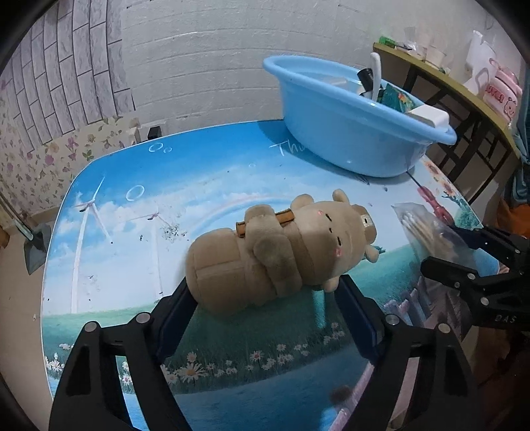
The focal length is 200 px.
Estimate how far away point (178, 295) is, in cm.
8.4
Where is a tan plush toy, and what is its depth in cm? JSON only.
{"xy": [273, 255], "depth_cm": 8.8}
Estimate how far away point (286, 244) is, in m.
0.090
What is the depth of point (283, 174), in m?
0.197
